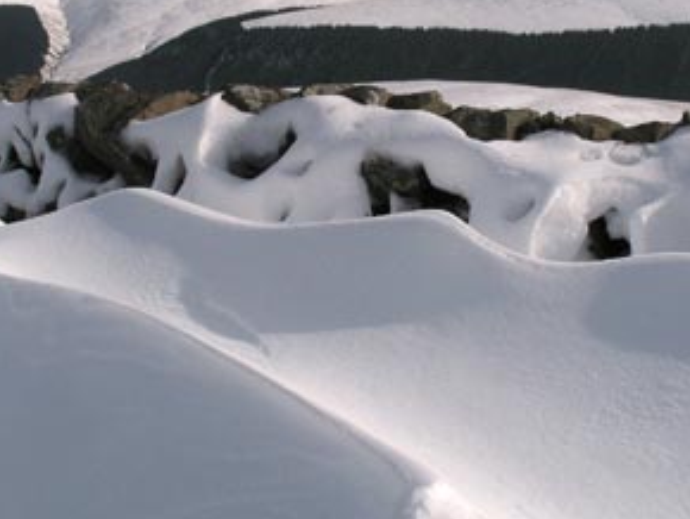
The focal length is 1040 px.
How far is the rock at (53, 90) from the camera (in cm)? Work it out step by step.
Edge pixels: (26, 95), (74, 85)
True size: about 33.2 cm
Size in the image = sqrt((74 - 26)^2 + (95 - 85)^2) = 49 px
Distance = focal length * true size / size in the image = 1040 * 33.2 / 49 = 704.7 cm
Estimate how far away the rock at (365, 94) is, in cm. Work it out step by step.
Edge pixels: (340, 91), (389, 97)
True size: about 28.6 cm
Size in the image = sqrt((389 - 340)^2 + (97 - 91)^2) = 49 px
Distance = focal length * true size / size in the image = 1040 * 28.6 / 49 = 607.0 cm
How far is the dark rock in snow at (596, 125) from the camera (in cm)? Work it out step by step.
Edge pixels: (563, 120), (619, 132)
True size: about 30.3 cm
Size in the image = sqrt((619 - 563)^2 + (132 - 120)^2) = 57 px
Distance = focal length * true size / size in the image = 1040 * 30.3 / 57 = 552.8 cm
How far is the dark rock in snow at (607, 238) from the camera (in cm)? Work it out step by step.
Edge pixels: (610, 209), (610, 259)
True size: about 23.5 cm
Size in the image = 259 - 209 = 50 px
Distance = focal length * true size / size in the image = 1040 * 23.5 / 50 = 488.8 cm
